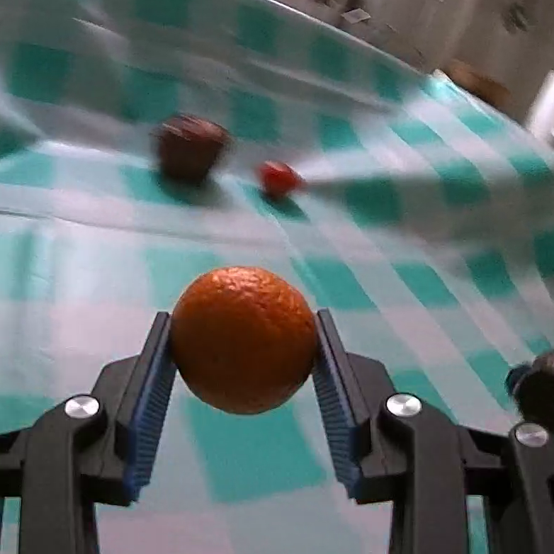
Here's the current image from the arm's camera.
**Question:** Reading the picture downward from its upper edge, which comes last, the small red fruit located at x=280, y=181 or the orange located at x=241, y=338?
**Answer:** the orange

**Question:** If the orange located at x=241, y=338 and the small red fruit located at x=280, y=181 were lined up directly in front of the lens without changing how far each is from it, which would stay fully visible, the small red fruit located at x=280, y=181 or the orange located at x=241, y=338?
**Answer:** the orange

